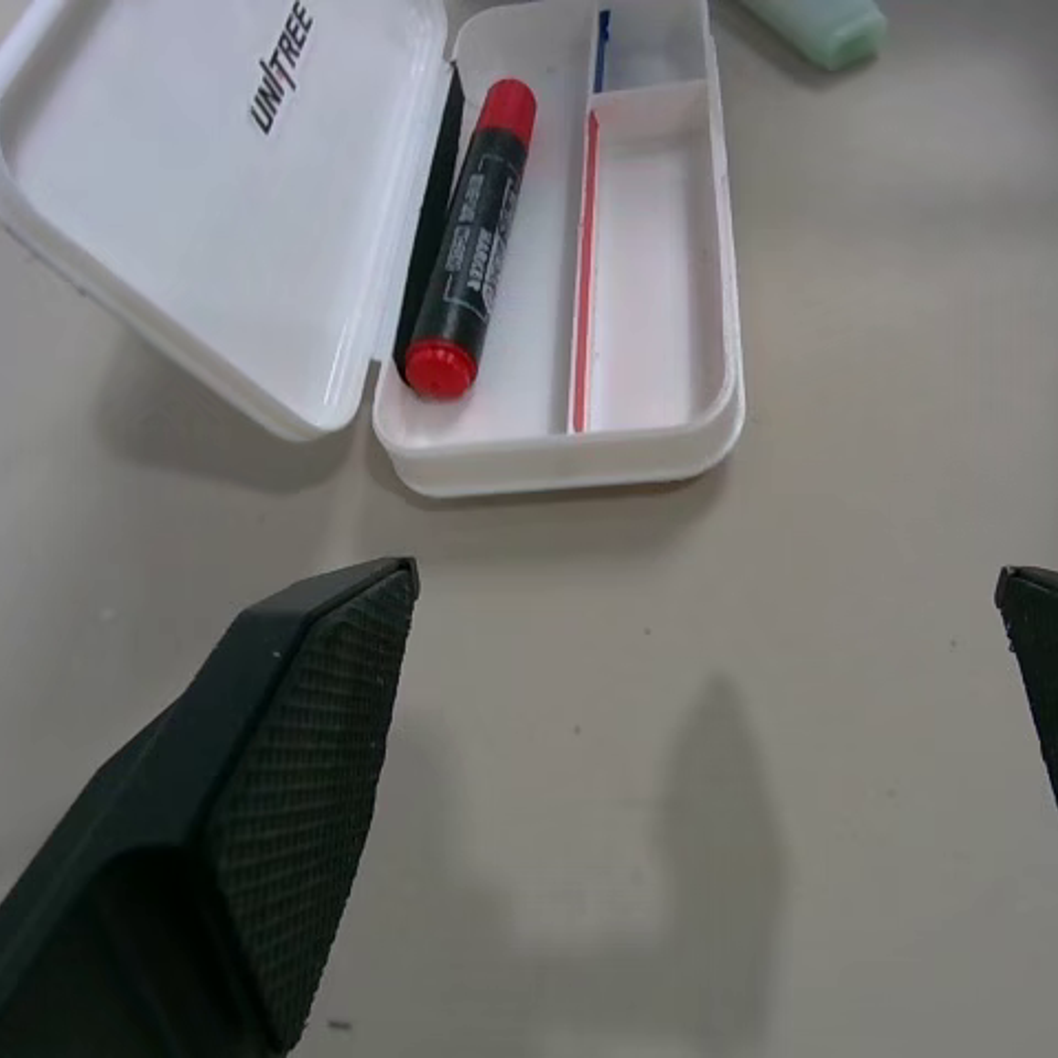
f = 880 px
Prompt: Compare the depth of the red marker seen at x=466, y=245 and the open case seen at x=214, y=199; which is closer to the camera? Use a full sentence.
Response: Between the red marker seen at x=466, y=245 and the open case seen at x=214, y=199, the one closer to the camera is the open case.

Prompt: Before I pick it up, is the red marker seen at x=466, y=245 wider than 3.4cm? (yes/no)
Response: No.

